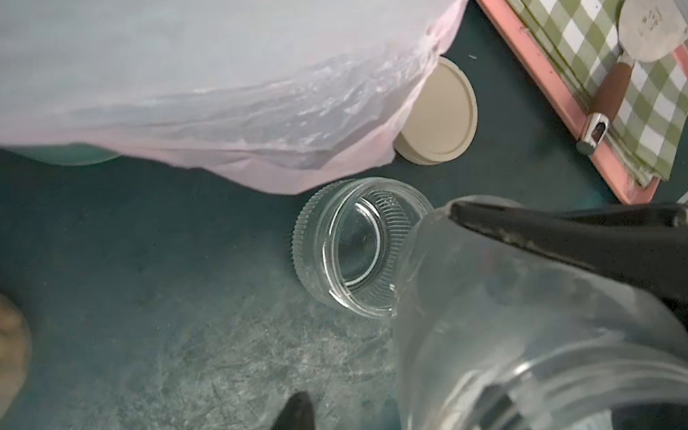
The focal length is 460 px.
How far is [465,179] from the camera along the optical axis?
1.227ft

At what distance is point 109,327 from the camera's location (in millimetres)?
275

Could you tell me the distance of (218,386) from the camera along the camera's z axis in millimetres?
297

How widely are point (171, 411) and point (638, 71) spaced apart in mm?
522

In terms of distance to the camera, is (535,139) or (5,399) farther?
(535,139)

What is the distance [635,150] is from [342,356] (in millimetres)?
364

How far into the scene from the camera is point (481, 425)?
3.22 inches

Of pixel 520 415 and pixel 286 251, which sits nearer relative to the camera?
pixel 520 415

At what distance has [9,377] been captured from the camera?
0.224 meters

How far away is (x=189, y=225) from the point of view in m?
0.291

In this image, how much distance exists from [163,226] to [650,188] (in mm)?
470

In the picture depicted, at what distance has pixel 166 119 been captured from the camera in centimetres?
9.2

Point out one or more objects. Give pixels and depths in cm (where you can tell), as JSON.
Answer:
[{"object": "squat jar", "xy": [359, 252], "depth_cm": 32.9}, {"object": "empty clear jar", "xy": [562, 370]}, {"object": "beige lid", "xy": [434, 116], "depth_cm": 34.0}]

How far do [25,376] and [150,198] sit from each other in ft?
0.329

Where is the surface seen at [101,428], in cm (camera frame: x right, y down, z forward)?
(-12.7, 10.5, 27.4)

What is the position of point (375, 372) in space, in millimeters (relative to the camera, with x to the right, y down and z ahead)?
(25, 103, 338)

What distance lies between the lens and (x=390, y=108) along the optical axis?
0.379 feet

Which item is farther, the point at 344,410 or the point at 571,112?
the point at 571,112
